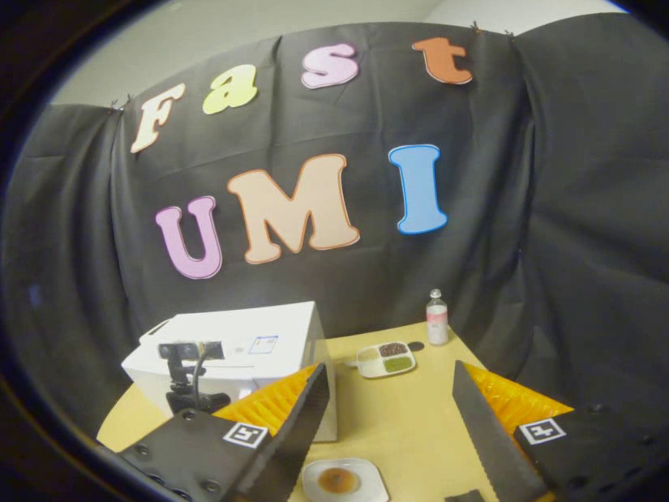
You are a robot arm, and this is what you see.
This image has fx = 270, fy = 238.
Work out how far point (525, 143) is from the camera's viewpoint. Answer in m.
0.610 m or so.
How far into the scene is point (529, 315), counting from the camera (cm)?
Its depth is about 72.2 cm.
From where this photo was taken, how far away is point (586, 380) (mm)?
Roughly 423 mm from the viewpoint.
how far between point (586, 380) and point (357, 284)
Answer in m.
About 0.875 m, straight-line.
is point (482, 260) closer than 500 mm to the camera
no
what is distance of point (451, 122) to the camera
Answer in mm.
Maybe 658 mm.
